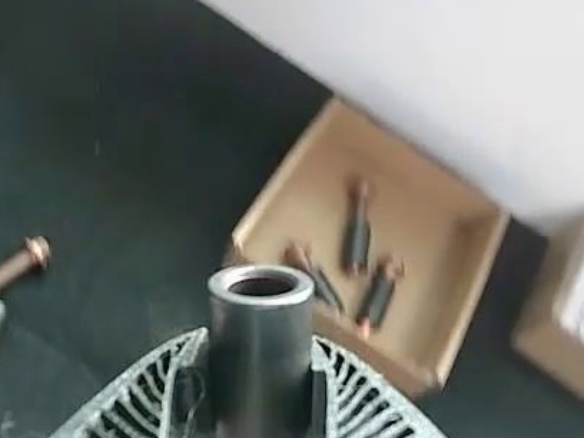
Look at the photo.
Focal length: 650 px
Could you estimate how far the open cardboard box at (281, 199) is from the camera, in inches? Number only. 18.9
What is the range offset of the point at (577, 294) behind the point at (20, 279), in inches? Number only. 2.8
How long would a straight line from the point at (181, 269) to the open cardboard box at (281, 199) be, in inches? Number only. 3.7
does the point at (181, 269) sit closer to the lens than the point at (256, 398) does no
What's the depth to the point at (55, 25), in inches? Number only. 20.2
